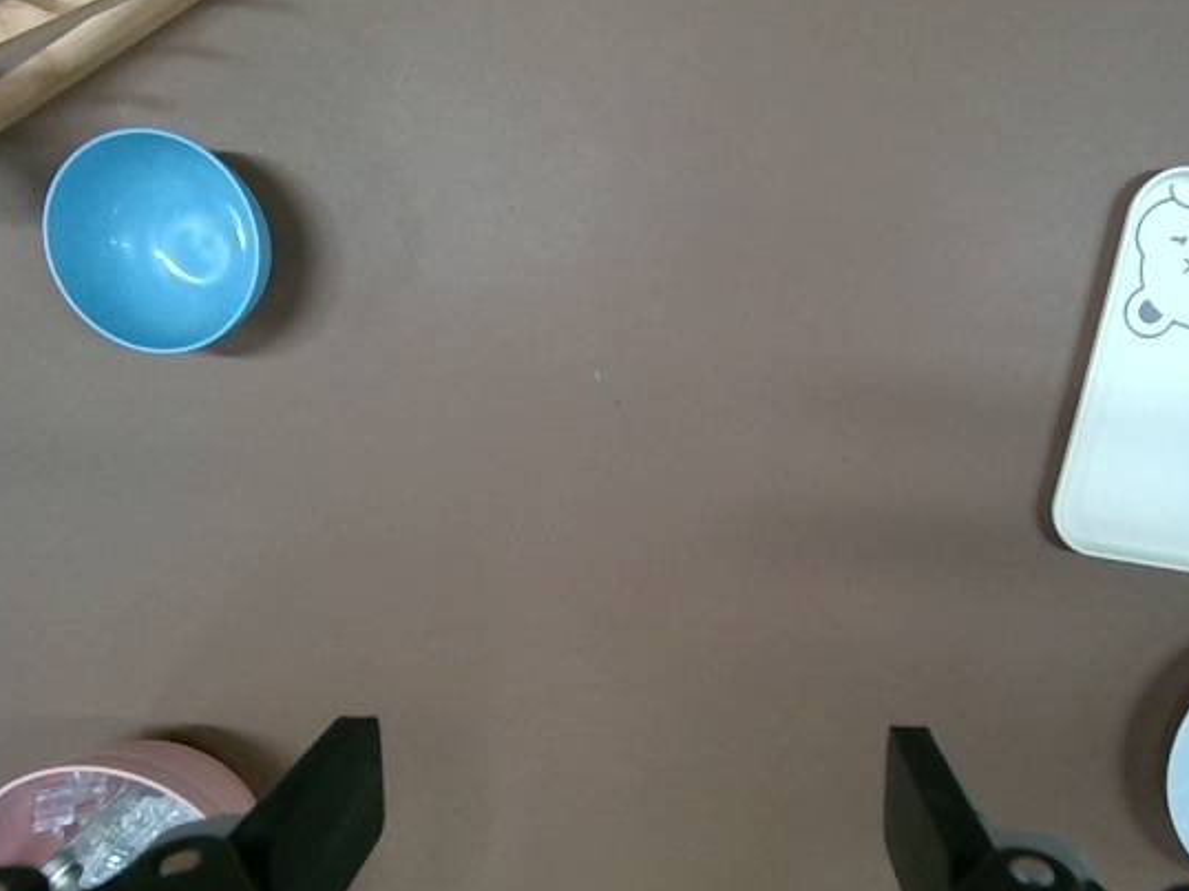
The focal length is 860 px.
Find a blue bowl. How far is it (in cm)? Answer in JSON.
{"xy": [155, 235], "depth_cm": 55.9}
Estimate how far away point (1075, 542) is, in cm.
59.9
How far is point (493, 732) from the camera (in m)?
0.64
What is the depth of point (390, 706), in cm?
63.4
